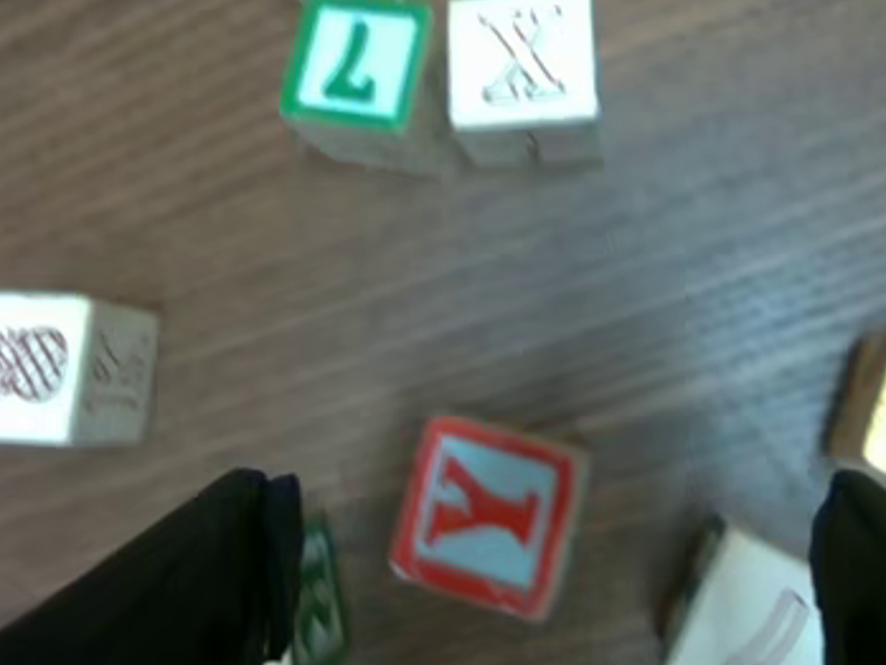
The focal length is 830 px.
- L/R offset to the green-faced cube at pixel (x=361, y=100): left: 34mm
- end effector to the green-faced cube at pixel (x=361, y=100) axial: 98mm
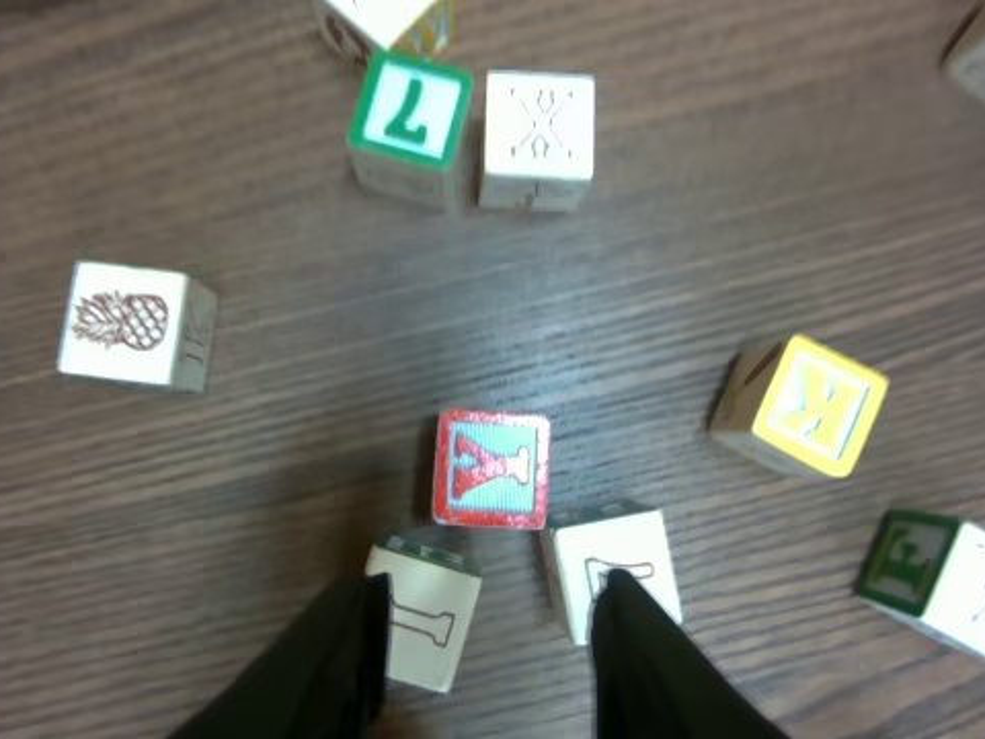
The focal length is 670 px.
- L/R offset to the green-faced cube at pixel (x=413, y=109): left: 15mm
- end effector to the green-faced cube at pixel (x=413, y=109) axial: 125mm
